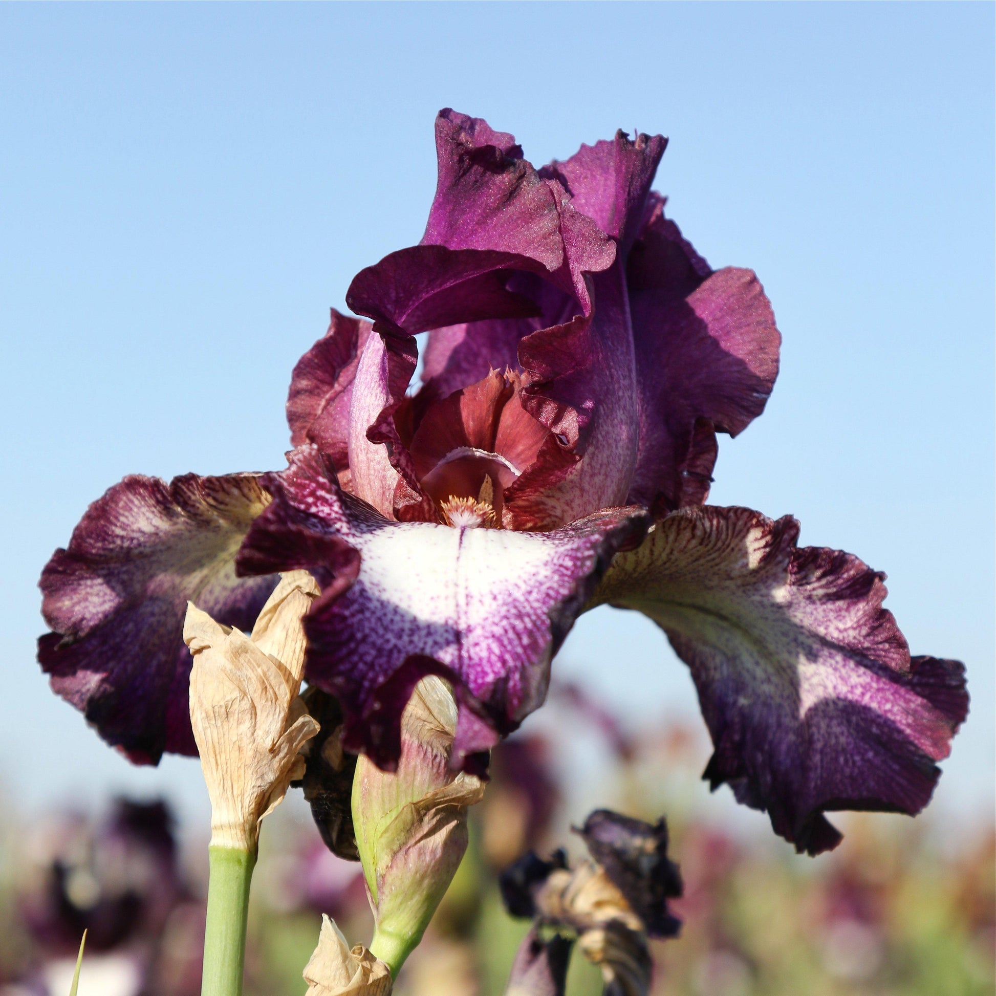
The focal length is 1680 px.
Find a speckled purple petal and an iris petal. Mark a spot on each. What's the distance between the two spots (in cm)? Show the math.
Speckled purple petal: at (430, 604), depth ≈ 23.7 cm
Iris petal: at (793, 668), depth ≈ 28.2 cm
Difference across the image ≈ 6.0 cm
Depth difference = 28.2 - 23.7 = 4.5 cm
Distance = √(difference across the image² + depth difference²) = √(6.0² + 4.5²) = 7.5 cm
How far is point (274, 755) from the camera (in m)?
0.265
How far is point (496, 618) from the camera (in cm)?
23.4
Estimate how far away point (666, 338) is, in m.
0.303
